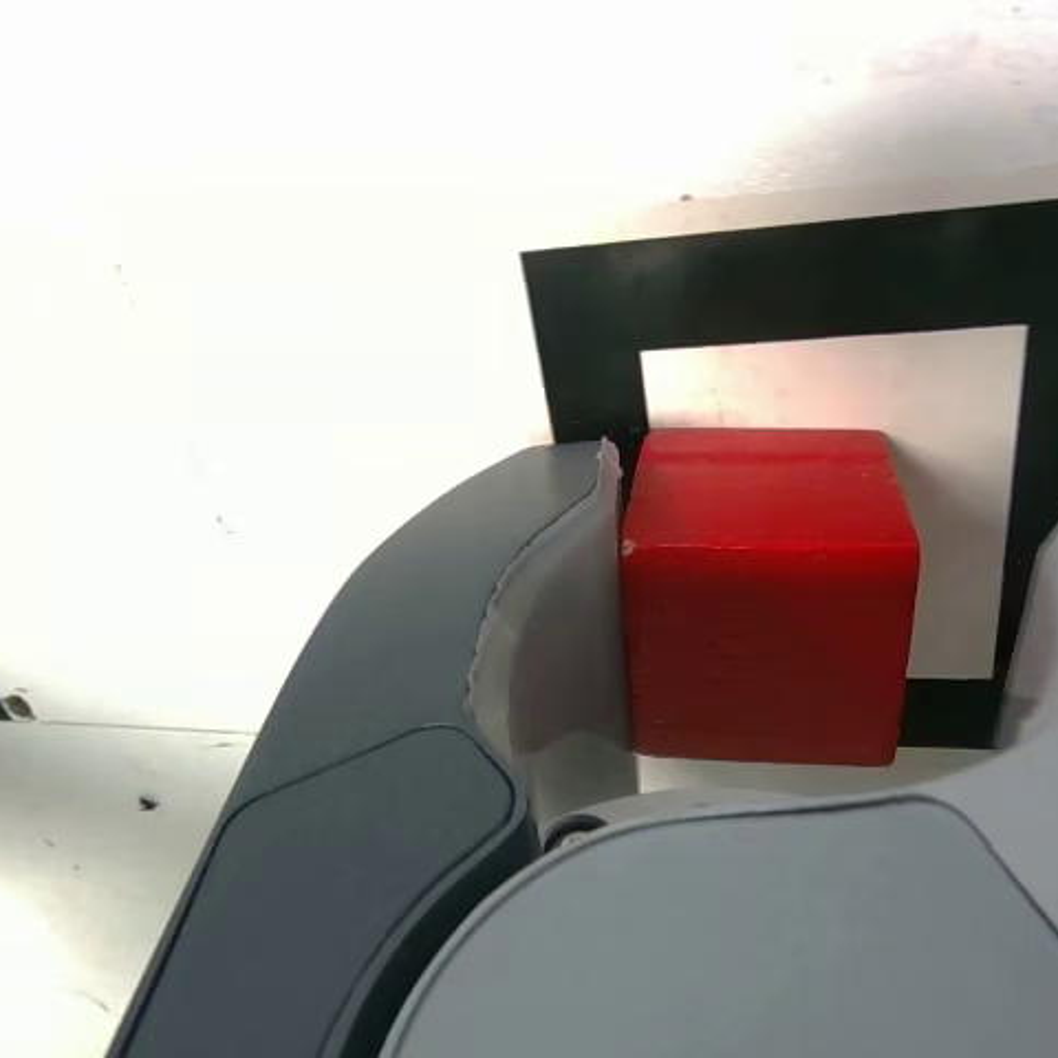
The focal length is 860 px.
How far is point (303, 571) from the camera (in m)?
0.186
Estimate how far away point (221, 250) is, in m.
0.152
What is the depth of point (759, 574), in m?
0.117
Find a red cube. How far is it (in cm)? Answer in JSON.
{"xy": [770, 541], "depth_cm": 11.6}
